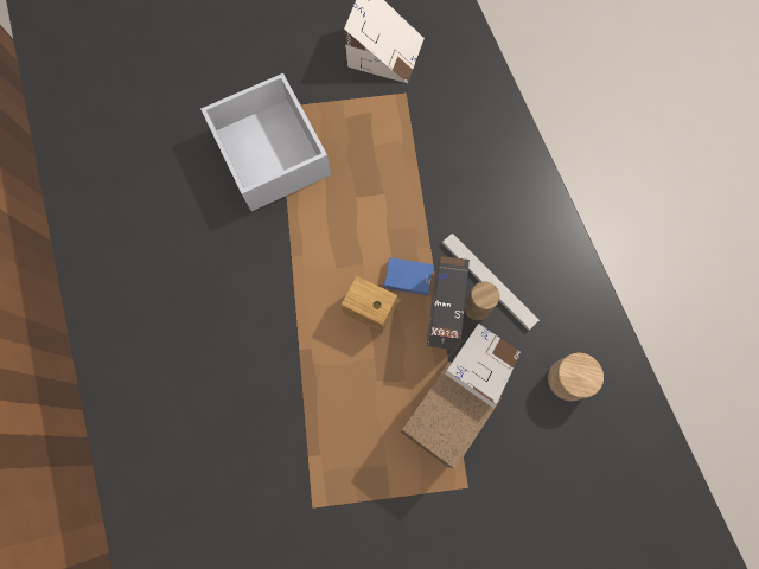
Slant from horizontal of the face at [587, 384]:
0 degrees
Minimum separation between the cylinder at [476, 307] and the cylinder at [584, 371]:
0.110 m
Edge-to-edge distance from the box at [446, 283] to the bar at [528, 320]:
0.014 m
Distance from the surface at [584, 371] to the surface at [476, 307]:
0.159 m
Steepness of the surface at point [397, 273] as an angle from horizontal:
0 degrees
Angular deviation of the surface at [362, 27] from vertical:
50 degrees
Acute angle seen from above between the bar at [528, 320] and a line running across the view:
48 degrees
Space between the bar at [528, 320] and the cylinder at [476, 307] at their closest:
0.011 m
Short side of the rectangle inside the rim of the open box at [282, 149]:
0.120 m
